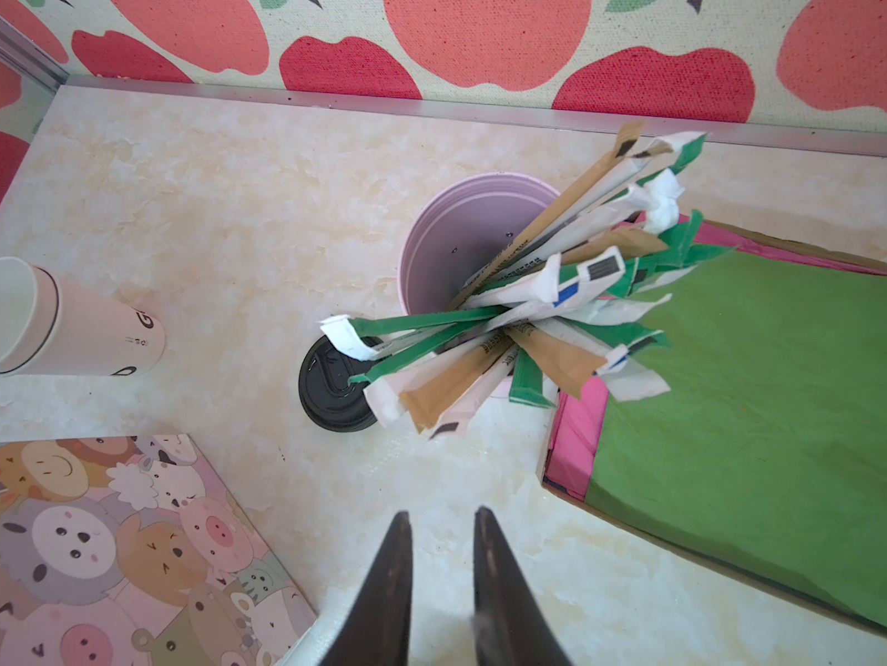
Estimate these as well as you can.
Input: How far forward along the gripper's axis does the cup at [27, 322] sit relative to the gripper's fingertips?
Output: The cup at [27, 322] lies ahead of the gripper tips, along the gripper axis, by 7.2 in.
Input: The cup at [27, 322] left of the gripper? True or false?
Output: True
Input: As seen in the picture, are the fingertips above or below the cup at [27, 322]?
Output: In the picture, the fingertips are below the cup at [27, 322].
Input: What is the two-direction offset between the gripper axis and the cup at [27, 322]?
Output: To line the gripper up with the cup at [27, 322] in its own frame, it should move 12.2 in left and 1.5 in down.
